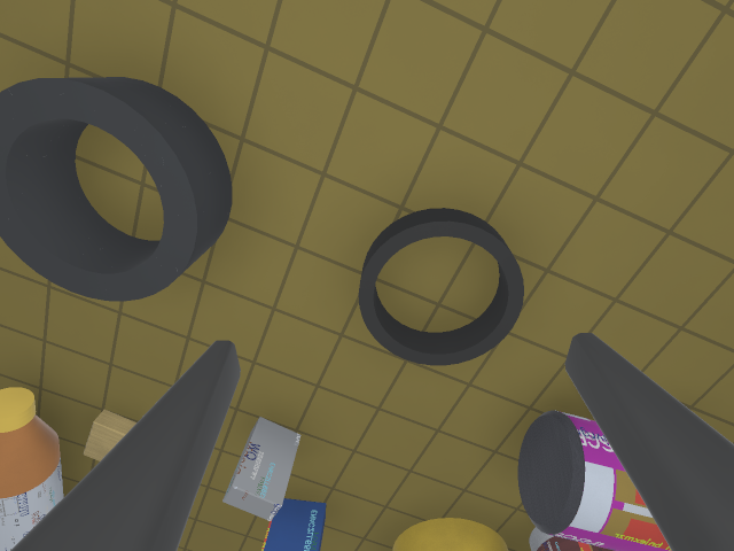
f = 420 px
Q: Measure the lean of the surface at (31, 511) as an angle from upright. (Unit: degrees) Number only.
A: 36
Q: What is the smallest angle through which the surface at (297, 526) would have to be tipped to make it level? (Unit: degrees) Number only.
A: 90
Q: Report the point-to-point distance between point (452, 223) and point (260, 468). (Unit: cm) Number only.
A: 20.6
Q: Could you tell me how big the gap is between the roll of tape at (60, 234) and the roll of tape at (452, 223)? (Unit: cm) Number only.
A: 8.5
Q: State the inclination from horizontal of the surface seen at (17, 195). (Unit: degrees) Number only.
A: 90
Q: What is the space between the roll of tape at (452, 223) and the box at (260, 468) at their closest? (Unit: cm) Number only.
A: 11.8
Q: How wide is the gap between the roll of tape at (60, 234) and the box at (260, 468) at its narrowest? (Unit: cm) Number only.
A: 13.1
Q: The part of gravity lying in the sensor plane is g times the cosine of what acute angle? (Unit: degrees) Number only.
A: 64
